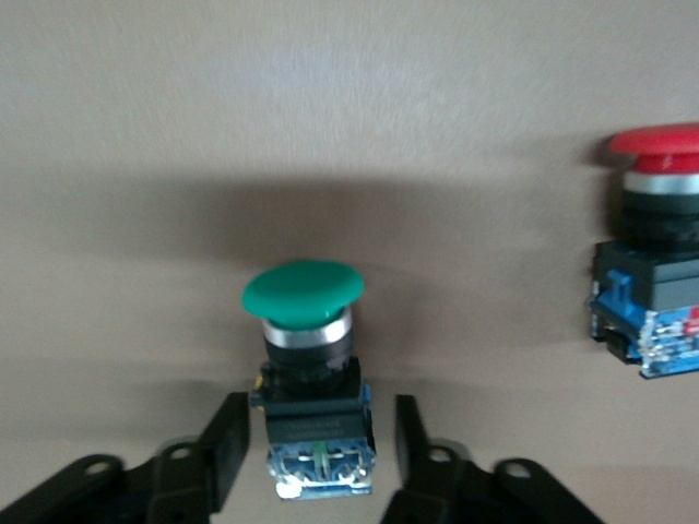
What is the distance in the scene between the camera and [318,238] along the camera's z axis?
15.0cm

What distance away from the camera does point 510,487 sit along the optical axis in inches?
3.92

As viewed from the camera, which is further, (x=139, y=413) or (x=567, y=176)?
(x=139, y=413)

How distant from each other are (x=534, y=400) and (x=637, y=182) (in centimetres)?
8.9

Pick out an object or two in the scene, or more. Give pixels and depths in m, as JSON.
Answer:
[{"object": "green button", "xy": [308, 372], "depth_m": 0.135}]

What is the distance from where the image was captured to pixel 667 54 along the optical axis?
136 millimetres

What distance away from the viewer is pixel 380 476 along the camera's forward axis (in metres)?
0.18

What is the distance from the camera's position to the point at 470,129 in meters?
0.14

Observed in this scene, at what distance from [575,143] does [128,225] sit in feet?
0.51

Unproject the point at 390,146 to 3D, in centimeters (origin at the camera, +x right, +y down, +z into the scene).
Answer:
(1.3, -3.9, 14.2)

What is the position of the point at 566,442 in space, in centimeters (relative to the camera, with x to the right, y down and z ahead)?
(8.8, 7.4, 17.3)

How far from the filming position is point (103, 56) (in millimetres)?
133

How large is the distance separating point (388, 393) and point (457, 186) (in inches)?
3.29

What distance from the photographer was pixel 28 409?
6.48 inches

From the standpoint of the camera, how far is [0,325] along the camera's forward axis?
0.510 feet

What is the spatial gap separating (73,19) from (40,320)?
10.4 cm

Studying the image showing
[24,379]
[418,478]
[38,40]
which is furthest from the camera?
[24,379]

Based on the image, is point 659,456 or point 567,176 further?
point 659,456
